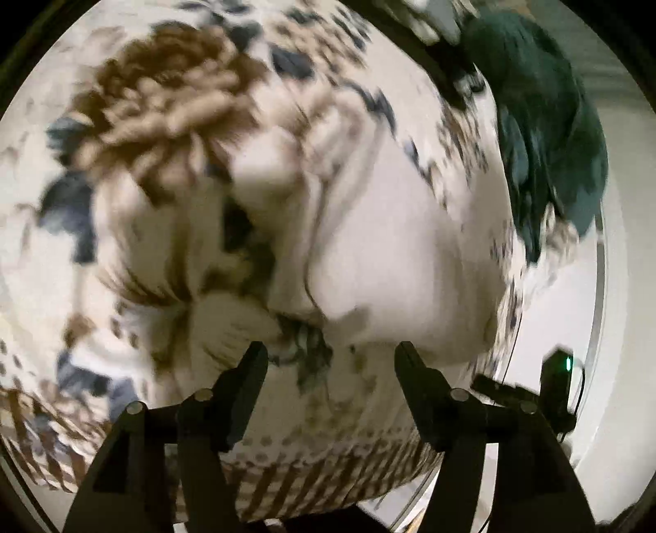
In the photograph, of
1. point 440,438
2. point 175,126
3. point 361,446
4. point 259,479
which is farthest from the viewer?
point 361,446

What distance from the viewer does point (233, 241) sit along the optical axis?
0.465 ft

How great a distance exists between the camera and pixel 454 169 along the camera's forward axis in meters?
0.316

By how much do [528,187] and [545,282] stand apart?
0.369 metres

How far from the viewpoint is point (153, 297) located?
4.50 inches

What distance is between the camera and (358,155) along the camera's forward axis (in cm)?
18.3

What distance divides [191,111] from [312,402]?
0.746ft

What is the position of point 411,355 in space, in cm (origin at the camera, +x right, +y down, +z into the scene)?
(3.5, 3.4, 10.1)

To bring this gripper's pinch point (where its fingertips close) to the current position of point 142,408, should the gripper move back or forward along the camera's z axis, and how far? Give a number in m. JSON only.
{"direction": "back", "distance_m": 0.072}

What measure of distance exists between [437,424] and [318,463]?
0.652ft

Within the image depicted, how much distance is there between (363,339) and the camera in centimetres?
20.4

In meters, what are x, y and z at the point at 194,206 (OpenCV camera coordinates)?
(-0.077, -0.039, 0.125)

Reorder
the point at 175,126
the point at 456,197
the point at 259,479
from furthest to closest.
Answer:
the point at 456,197, the point at 259,479, the point at 175,126

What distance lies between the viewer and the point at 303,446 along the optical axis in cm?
18.6

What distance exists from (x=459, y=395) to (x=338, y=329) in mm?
123

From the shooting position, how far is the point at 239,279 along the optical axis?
0.479ft

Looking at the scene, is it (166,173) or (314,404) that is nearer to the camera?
(166,173)

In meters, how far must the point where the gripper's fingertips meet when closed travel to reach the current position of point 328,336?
0.060

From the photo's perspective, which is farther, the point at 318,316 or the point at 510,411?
the point at 318,316

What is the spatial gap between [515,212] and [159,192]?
0.692 metres

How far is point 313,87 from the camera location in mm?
168

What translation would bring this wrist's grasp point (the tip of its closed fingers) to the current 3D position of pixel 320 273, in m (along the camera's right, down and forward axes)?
(-0.007, -0.036, 0.038)

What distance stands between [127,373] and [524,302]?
3.006 feet

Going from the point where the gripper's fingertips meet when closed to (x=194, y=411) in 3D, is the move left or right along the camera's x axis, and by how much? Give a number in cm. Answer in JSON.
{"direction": "left", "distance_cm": 4.3}

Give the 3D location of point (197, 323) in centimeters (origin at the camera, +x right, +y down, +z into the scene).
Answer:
(-7.8, 2.8, 13.1)

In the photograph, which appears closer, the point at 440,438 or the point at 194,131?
the point at 440,438

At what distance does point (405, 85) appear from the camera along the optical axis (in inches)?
9.68
